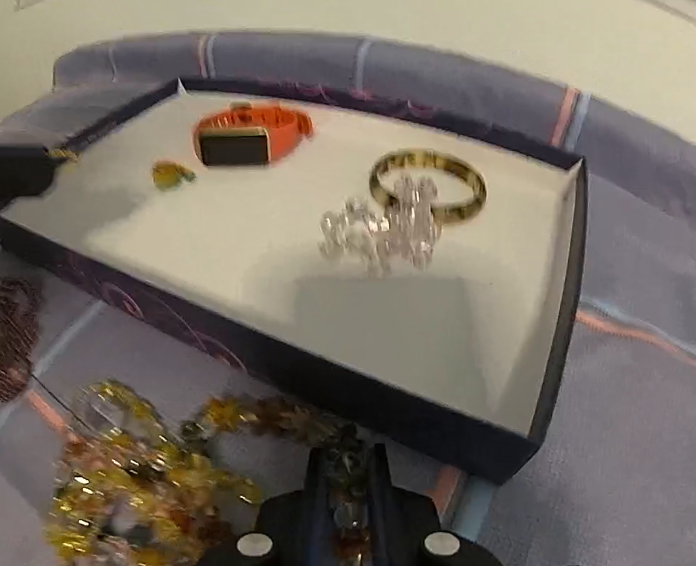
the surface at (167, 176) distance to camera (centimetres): 23.2
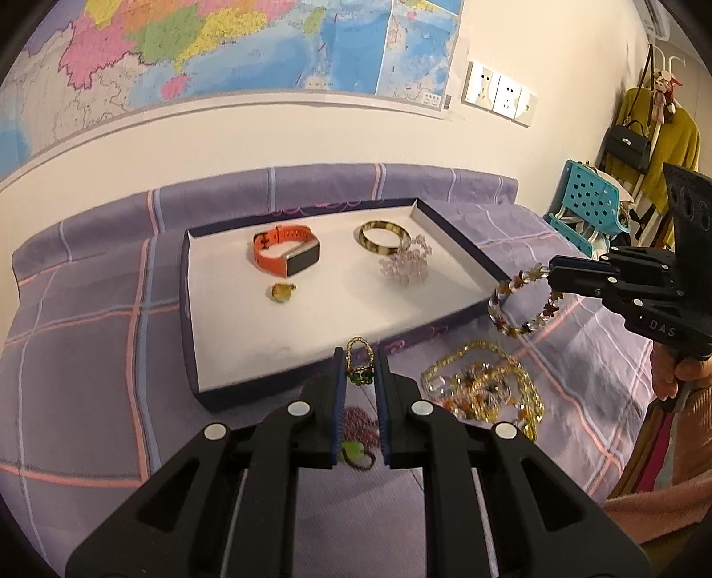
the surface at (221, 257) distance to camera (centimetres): 25.6
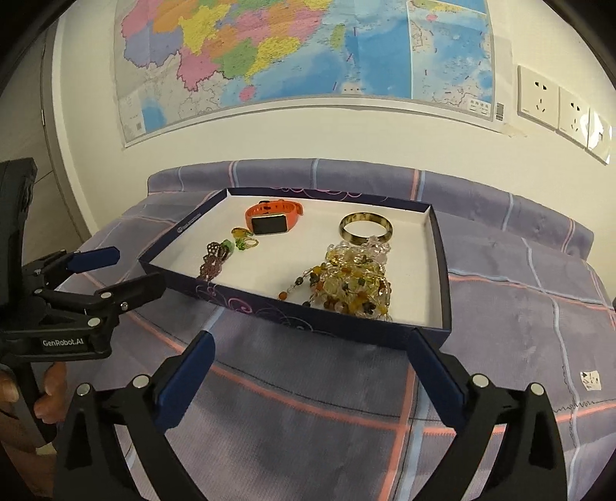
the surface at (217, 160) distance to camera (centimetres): 44.2
